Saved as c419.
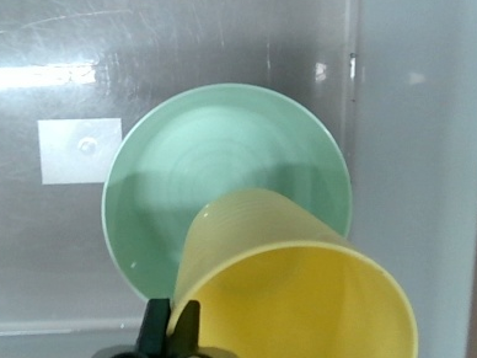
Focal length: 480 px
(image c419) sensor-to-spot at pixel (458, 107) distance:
0.19m
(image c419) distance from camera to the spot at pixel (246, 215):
0.19m
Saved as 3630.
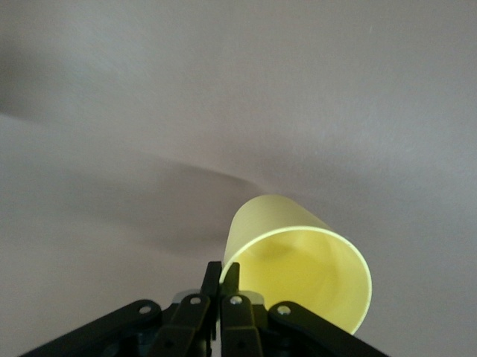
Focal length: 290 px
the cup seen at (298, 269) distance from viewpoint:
0.21m
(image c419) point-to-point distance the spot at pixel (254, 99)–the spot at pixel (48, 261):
0.15m
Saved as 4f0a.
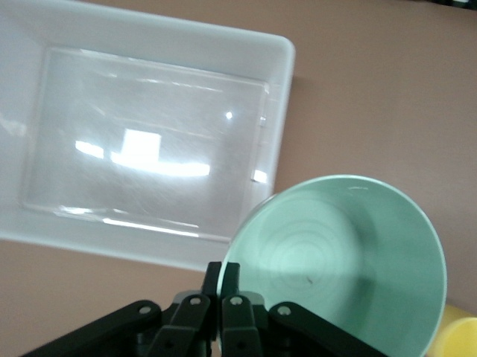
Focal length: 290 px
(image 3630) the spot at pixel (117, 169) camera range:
0.23m
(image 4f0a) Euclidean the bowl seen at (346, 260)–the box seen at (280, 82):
0.19m
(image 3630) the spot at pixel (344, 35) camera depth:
0.22m
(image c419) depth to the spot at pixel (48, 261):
0.27m
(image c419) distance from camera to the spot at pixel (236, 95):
0.25m
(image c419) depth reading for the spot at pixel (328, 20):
0.26m
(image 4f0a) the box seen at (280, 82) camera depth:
0.30m
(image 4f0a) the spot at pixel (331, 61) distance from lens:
0.38m
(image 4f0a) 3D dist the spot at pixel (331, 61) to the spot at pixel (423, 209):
0.23m
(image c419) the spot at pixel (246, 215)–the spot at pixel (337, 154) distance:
0.08m
